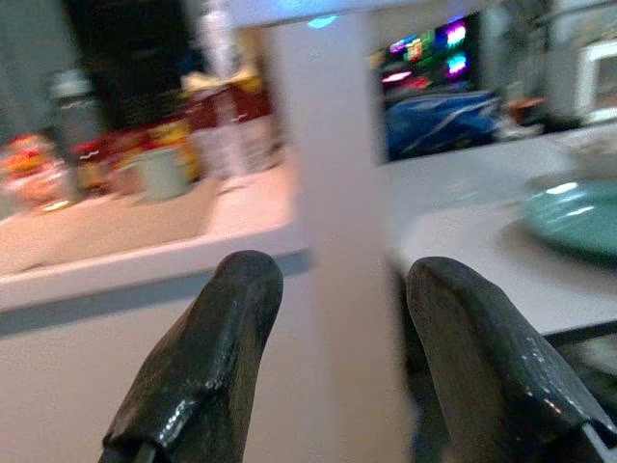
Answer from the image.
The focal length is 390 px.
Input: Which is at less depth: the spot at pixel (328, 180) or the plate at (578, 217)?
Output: The spot at pixel (328, 180)
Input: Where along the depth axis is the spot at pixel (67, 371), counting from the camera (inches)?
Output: 17.4 in
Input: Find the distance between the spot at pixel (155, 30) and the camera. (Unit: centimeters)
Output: 84.7 cm
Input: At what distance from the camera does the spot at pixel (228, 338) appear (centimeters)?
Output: 6.5 cm
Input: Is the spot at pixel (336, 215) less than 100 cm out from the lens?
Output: Yes
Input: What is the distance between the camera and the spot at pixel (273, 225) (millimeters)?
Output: 413 mm
